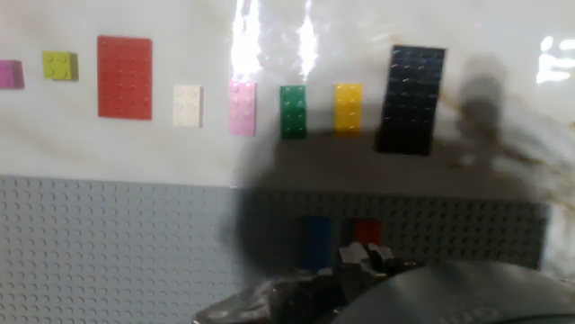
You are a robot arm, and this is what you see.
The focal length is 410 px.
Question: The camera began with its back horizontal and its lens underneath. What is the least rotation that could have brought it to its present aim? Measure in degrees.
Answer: 9 deg

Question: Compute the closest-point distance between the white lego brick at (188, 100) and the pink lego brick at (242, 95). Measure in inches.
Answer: 0.7 in

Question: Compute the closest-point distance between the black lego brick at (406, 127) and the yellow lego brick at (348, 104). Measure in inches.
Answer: 0.5 in

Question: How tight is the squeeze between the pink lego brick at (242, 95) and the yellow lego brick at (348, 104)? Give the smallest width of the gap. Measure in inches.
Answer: 2.2 in

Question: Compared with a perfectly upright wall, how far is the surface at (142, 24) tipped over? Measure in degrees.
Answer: 90 deg

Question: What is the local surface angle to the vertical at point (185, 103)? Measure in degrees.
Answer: 81 deg

